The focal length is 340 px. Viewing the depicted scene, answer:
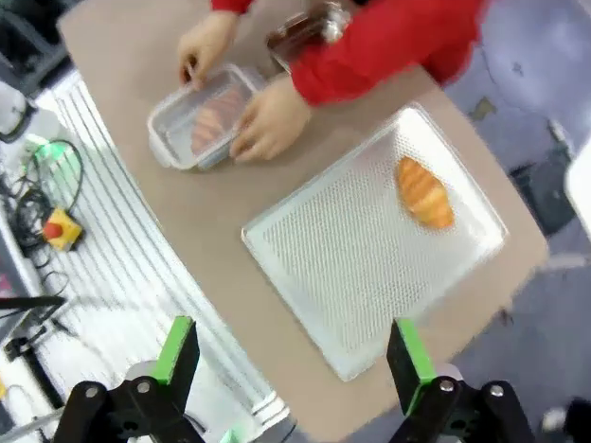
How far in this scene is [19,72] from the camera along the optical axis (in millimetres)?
1359

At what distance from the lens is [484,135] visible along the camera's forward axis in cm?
156.6

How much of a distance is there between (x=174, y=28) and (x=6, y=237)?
25.76 inches

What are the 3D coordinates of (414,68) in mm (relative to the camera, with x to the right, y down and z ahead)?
(246, -317, 635)

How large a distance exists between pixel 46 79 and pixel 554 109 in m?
3.122

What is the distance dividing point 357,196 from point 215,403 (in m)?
0.510

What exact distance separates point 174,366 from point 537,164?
145.1 cm

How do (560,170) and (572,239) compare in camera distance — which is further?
(572,239)

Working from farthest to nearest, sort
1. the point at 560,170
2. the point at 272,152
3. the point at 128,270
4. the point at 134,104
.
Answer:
the point at 560,170 > the point at 128,270 > the point at 134,104 > the point at 272,152

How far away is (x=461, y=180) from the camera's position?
598 mm

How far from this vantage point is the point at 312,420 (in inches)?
20.73

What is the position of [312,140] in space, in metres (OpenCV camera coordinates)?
(0.030, -0.146, 0.606)

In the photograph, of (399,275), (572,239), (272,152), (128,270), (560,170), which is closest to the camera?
(272,152)

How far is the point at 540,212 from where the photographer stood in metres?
1.080

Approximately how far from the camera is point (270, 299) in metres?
0.562

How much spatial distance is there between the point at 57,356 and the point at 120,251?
0.334m

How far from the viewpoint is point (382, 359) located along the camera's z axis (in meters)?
0.546

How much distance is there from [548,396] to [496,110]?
161.8cm

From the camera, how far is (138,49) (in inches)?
25.10

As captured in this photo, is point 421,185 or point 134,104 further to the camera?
point 134,104

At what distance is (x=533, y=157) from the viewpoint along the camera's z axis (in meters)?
1.556

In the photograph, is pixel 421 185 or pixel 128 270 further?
pixel 128 270

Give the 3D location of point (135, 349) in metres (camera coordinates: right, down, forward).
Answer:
(-0.356, 0.285, 0.673)
